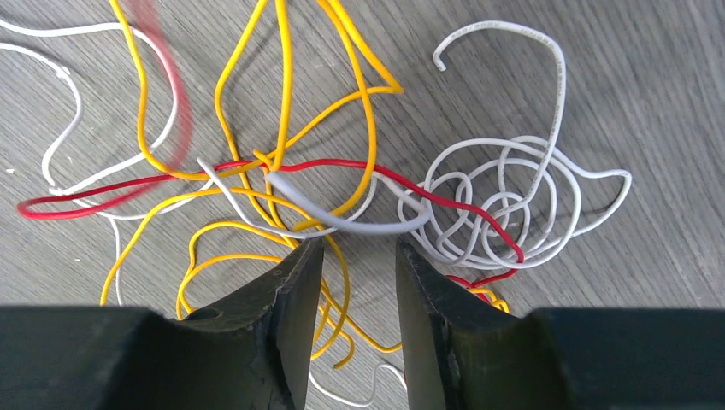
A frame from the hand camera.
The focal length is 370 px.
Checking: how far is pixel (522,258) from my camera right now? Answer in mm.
~142 mm
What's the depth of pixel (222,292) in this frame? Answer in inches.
~7.1 in
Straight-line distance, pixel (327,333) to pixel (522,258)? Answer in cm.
~10.1 cm
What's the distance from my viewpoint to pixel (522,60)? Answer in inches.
~4.3 in
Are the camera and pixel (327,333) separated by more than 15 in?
no
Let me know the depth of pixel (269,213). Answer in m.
~0.152 m
